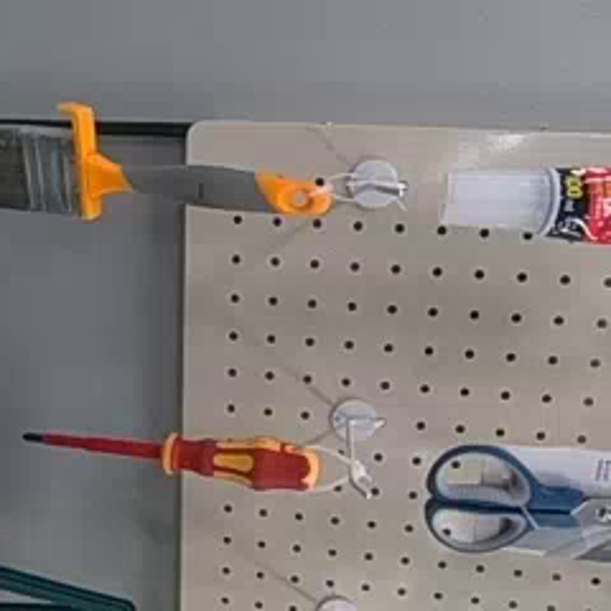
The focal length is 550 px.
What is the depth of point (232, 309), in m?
0.414
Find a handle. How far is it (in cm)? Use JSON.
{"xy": [263, 464], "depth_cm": 33.9}
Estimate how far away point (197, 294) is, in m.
0.416
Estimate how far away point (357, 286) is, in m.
0.399
